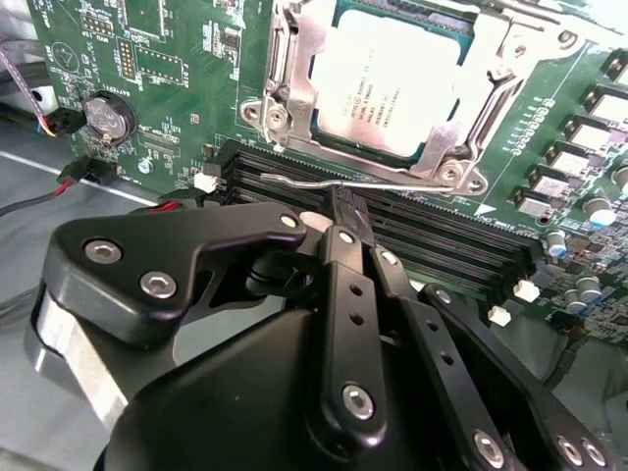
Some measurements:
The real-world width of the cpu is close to 1.8 inches.
